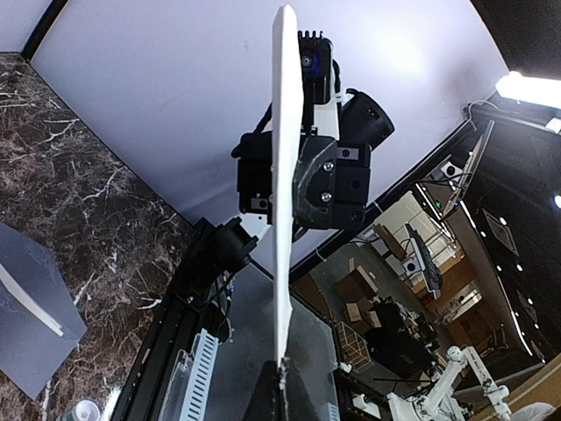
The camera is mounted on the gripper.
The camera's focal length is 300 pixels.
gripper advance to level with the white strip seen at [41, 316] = 5.4 inches.
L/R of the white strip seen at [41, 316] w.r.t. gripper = Left.
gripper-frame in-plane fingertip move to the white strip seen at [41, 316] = Left: 11.3 inches / down: 5.6 inches.
